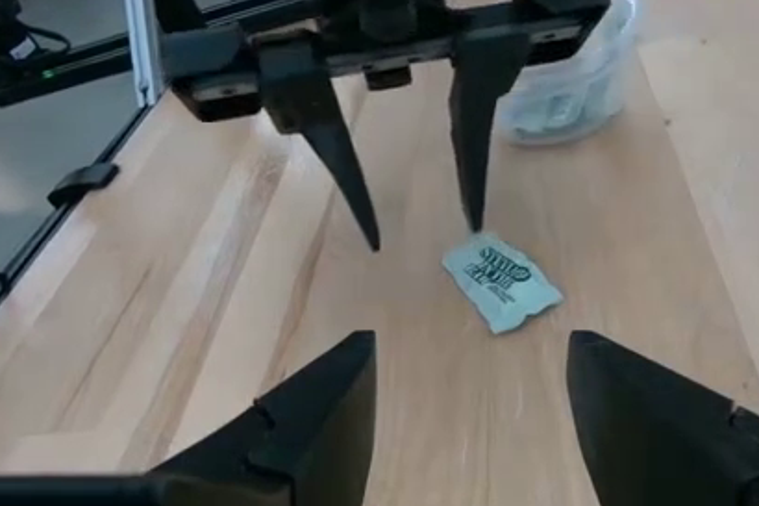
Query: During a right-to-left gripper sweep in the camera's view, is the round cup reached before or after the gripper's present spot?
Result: before
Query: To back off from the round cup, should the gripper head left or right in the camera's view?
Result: left
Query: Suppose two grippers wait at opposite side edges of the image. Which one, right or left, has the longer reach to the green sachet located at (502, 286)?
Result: left
